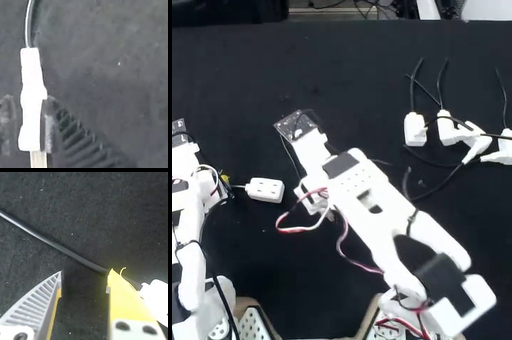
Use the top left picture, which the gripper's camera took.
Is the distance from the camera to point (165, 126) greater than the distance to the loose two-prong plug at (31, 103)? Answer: yes
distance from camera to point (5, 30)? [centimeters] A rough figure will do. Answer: 14cm
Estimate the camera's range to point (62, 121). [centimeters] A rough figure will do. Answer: 12cm
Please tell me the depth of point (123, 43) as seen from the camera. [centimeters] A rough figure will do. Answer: 15cm
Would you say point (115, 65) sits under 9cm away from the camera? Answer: no
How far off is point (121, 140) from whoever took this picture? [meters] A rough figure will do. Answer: 0.16m
